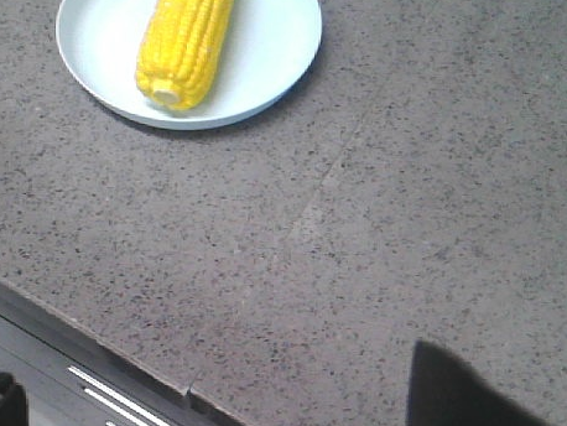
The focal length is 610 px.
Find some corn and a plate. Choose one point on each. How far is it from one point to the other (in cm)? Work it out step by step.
Corn: pixel (187, 27), depth ≈ 38.2 cm
Plate: pixel (105, 11), depth ≈ 45.3 cm
Difference across the image ≈ 7.3 cm
Depth difference = 45.3 − 38.2 = 7.1 cm
Straight-line distance = √(difference across the image² + depth difference²) = √(7.3² + 7.1²) = 10.2 cm
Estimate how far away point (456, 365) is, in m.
0.110
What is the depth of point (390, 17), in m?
0.456
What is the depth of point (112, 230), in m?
0.367
